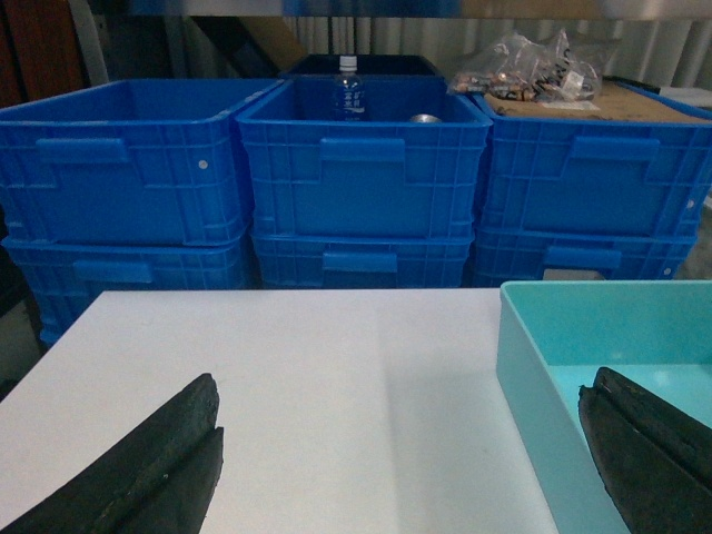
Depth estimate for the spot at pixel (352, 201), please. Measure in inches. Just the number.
23.5

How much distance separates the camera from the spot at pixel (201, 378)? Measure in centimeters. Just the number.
9.6

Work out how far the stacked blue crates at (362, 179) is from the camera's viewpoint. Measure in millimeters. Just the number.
578

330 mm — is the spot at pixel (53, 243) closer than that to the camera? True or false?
False

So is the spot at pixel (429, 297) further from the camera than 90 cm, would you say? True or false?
False

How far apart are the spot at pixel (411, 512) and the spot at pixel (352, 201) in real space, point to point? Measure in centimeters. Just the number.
38.4

